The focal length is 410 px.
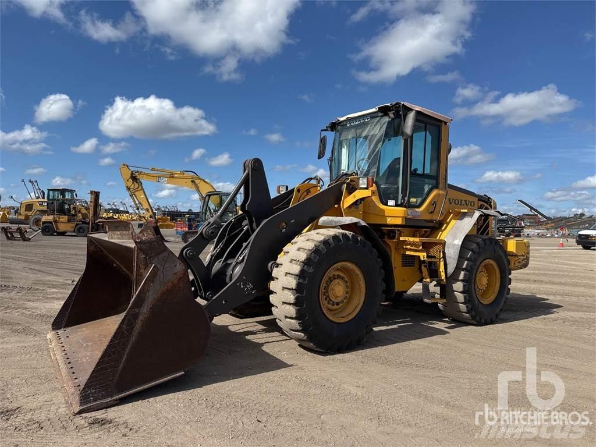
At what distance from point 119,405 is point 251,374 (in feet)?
3.88

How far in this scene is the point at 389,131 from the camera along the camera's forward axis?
229 inches

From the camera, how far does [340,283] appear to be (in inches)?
184

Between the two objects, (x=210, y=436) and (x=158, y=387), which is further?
(x=158, y=387)

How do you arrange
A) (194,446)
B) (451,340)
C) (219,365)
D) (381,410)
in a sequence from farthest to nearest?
(451,340) → (219,365) → (381,410) → (194,446)

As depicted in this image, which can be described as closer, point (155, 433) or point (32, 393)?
point (155, 433)

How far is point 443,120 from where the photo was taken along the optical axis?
6.41m

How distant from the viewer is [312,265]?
4227mm

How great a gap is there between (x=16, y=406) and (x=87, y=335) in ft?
3.72

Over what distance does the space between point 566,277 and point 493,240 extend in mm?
7311

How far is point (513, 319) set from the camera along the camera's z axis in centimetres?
655

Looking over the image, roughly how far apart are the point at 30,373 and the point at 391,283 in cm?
407

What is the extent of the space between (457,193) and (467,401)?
158 inches

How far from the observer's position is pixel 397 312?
6.73 m

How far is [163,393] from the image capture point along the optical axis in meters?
3.35

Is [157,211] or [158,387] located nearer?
[158,387]

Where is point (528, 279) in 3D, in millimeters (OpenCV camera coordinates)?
(6495, 1585, 11469)

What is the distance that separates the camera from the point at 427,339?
520cm

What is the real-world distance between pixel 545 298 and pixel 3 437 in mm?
9247

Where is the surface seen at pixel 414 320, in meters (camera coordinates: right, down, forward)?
(1.77, 1.49, 6.20)

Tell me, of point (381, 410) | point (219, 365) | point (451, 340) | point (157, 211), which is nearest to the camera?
point (381, 410)

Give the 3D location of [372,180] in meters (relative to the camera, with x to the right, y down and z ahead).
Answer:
(0.97, -0.57, 5.30)

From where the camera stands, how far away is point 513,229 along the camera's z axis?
9.68 meters
